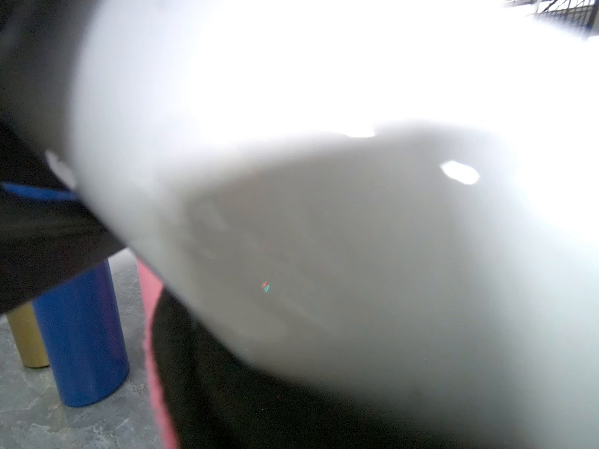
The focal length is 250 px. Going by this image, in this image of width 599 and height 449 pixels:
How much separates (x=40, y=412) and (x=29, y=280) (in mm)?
319

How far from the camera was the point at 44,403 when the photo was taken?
0.779 feet

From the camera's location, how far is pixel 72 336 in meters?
0.219

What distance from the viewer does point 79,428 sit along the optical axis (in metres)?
0.221

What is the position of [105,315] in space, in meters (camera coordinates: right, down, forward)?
(-0.200, 0.087, 0.240)

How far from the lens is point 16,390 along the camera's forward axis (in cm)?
24.8

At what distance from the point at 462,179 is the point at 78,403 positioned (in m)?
0.365

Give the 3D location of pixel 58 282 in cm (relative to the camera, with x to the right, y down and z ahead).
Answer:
(-6.0, 1.4, 5.7)

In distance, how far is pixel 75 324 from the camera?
21.8cm

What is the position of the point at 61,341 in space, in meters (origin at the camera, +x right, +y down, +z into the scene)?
(-0.226, 0.103, 0.217)

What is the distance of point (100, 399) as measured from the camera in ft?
0.803

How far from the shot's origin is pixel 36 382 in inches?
10.13

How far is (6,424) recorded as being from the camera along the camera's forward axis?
21.8 centimetres

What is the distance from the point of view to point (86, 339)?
227 millimetres
